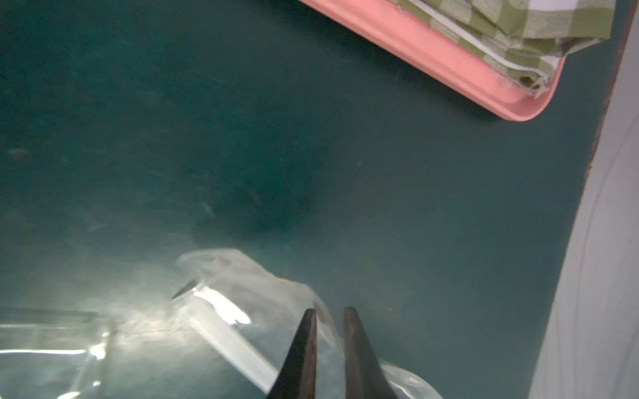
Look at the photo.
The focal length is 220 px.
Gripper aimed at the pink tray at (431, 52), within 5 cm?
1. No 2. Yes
1
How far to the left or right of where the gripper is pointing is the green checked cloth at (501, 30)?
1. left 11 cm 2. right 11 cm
2
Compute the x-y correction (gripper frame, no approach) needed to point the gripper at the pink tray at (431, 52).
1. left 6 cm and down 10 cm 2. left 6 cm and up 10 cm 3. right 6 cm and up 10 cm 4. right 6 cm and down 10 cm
3
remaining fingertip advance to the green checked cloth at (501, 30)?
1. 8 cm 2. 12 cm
2
